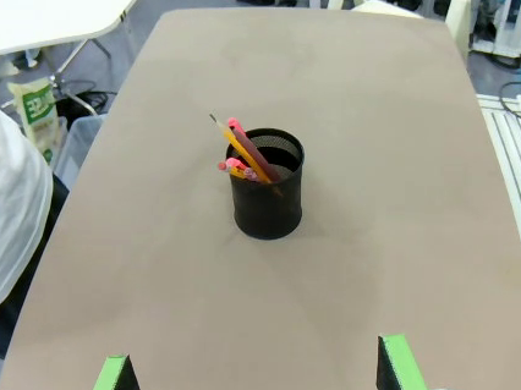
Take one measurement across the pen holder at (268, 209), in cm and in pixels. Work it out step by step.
True span: about 12.5 cm
Opposite edges: (264, 239), (268, 129)
Span in pixels = sqrt((268 - 264)^2 + (239 - 129)^2) = 110 px
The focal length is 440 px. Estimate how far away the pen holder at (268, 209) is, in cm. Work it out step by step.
Depth = focal length * true span / span in pixels = 440 * 12.5 / 110 = 50.0 cm
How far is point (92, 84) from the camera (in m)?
2.416
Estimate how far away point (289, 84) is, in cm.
68.5
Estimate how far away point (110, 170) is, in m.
0.604
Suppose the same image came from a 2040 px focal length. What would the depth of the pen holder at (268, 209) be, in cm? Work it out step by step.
Depth = focal length * true span / span in pixels = 2040 * 12.5 / 110 = 231.8 cm
